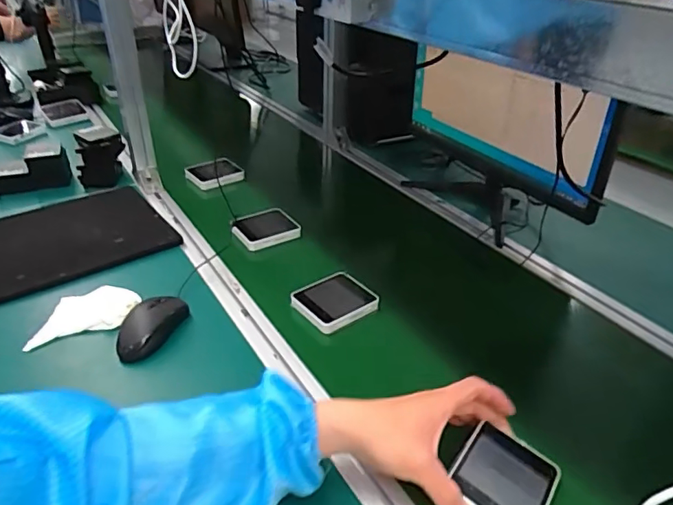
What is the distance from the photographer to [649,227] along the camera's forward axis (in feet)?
3.165

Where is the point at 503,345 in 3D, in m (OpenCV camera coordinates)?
(0.262, 0.146, 0.827)

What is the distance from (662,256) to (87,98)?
154.5cm

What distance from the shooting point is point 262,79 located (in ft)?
5.571

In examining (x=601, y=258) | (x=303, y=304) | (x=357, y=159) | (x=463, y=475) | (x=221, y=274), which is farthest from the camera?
(x=357, y=159)

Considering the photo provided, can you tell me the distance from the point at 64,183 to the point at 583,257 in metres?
1.024

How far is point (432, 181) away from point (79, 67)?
1184mm

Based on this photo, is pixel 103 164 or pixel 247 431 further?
pixel 103 164

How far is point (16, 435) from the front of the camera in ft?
1.232

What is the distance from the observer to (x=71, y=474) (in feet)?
1.207

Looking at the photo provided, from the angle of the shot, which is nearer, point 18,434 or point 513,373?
point 18,434

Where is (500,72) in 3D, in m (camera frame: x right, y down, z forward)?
(0.442, -0.485, 1.423)

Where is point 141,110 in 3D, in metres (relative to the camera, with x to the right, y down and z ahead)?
(-0.427, -0.310, 1.145)

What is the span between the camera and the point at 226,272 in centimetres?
80.5

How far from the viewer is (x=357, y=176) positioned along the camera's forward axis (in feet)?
3.999

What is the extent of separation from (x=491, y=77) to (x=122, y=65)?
3.114 feet

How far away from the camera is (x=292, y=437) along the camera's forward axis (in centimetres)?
44.0

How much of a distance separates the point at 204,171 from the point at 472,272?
0.568 meters

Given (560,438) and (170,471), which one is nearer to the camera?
(170,471)

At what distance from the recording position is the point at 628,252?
96.7cm

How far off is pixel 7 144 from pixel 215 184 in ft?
2.061

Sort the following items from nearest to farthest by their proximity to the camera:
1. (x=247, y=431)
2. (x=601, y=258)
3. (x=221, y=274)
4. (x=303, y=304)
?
(x=247, y=431) < (x=303, y=304) < (x=221, y=274) < (x=601, y=258)

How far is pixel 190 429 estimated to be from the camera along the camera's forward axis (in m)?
0.421
